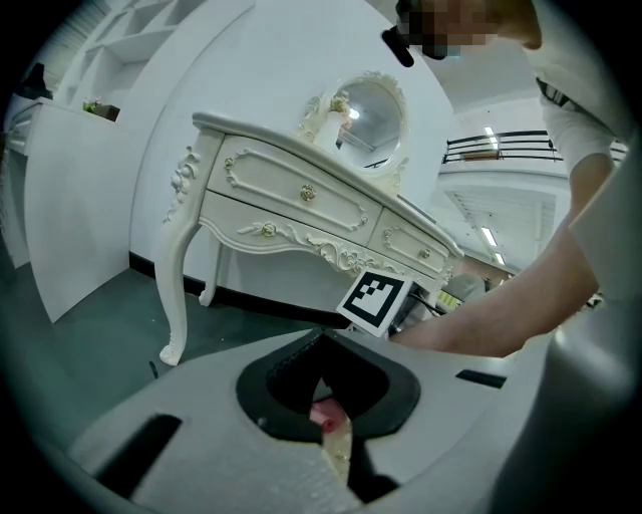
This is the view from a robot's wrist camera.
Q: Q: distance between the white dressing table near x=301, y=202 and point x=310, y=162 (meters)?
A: ~0.08 meters
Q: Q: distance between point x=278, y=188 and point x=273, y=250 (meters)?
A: ~0.13 meters
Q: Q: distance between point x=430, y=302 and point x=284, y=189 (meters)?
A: ~0.69 meters
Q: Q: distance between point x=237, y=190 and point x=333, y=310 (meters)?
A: ~0.91 meters
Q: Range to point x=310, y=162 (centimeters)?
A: ~27 centimeters
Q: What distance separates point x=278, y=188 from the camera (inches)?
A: ~11 inches
